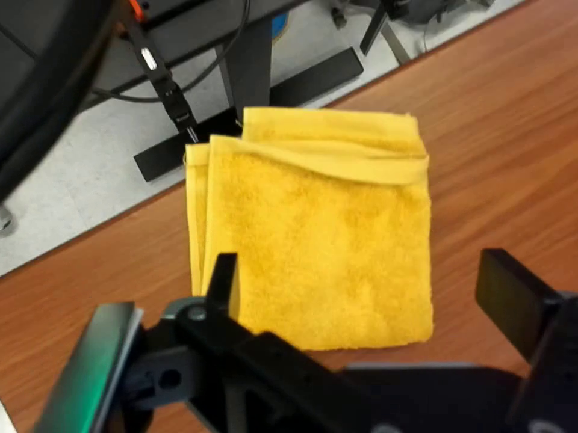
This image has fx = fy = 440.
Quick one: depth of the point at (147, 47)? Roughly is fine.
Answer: Roughly 0.38 m.
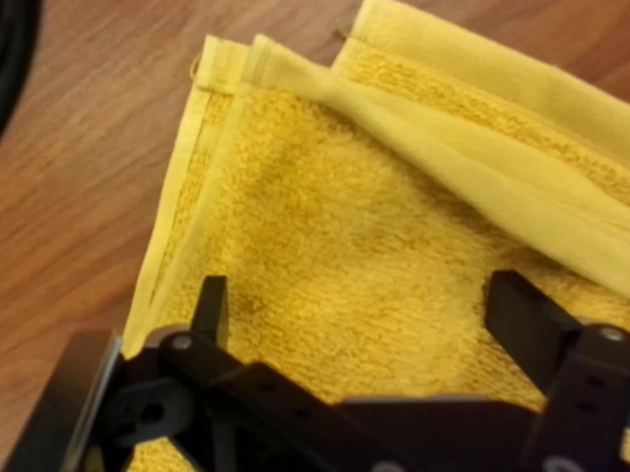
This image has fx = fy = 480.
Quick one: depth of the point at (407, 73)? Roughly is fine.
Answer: Roughly 0.17 m.
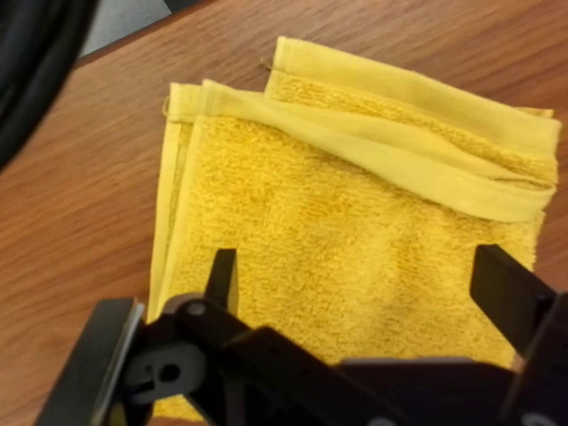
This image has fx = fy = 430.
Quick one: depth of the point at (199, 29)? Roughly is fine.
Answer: Roughly 0.20 m.
